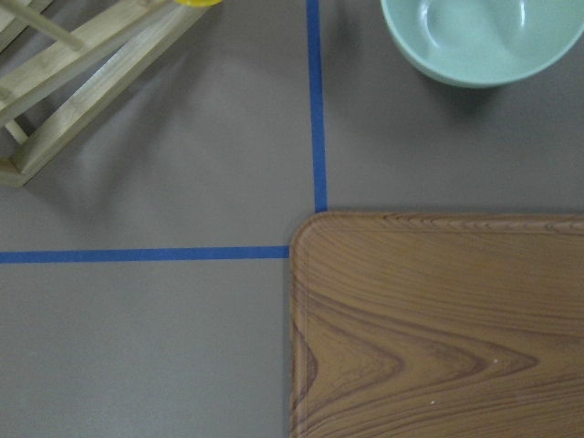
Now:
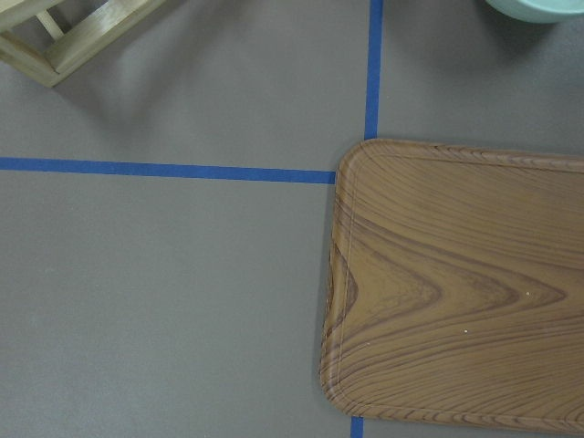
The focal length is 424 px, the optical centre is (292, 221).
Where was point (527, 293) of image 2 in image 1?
[495, 360]
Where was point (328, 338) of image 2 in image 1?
[294, 412]
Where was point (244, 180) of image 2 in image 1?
[202, 260]
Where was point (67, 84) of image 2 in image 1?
[34, 182]
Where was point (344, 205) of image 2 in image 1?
[297, 282]
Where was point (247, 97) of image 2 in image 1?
[199, 180]
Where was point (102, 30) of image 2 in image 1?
[59, 132]
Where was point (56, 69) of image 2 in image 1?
[21, 172]
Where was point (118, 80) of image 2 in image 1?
[79, 174]
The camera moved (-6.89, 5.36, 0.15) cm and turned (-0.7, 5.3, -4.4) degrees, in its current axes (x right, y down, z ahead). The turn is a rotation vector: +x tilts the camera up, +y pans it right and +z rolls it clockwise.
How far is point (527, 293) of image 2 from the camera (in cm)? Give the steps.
Match in image 1: (495, 360)
Lens distortion: small
With the camera's turn undone = (495, 360) rotated by (0.7, -5.3, 4.4) degrees = (438, 362)
Disparity in x = 438 − 527 = -89 px
Pixels from centre = 438 − 292 = 146 px
Depth = (focal length × move right − pixels from centre × move ahead) / disparity = (424 × (-6.89) − 146 × 0.15) / (-89) = (-2921.36 − 21.9) / (-89) = -2943.26 / (-89) = 33.1 cm
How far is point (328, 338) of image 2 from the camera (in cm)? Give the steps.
Match in image 1: (294, 412)
Lens distortion: small
With the camera's turn undone = (294, 412) rotated by (0.7, -5.3, 4.4) degrees = (240, 405)
Disparity in x = 240 − 328 = -88 px
Pixels from centre = 240 − 292 = -52 px
Depth = (focal length × move right − pixels from centre × move ahead) / disparity = (424 × (-6.89) − (-52) × 0.15) / (-88) = (-2921.36 − (-7.8)) / (-88) = -2913.56 / (-88) = 33.1 cm
